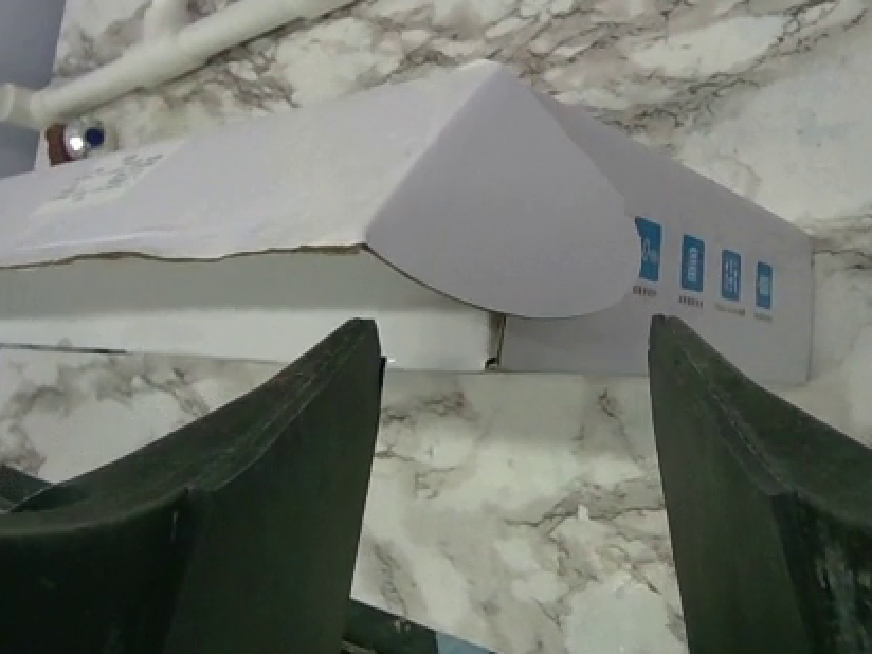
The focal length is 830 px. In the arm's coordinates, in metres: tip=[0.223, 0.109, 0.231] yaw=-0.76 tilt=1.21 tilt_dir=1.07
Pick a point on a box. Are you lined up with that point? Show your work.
Box: pixel (458, 208)
Going straight down, the gripper lands at: (511, 332)
Error right in the image ~ -0.004 m
Error up in the image ~ 0.021 m
Image right, in the arm's axes = (cos(yaw), sin(yaw)) = (cos(-0.76), sin(-0.76)) = (0.725, -0.689)
Image up, in the arm's axes = (-sin(yaw), cos(yaw)) = (0.689, 0.725)
Move = error right * image right + error up * image up = -0.004 * (0.725, -0.689) + 0.021 * (0.689, 0.725) = (0.012, 0.018) m
Target = tip + move = (0.223, 0.109) + (0.012, 0.018) = (0.235, 0.127) m
Length of the move = sqrt(0.012**2 + 0.018**2) = 0.022 m
Lined up (within 0.02 m)? 0.022 >= 0.02, so no
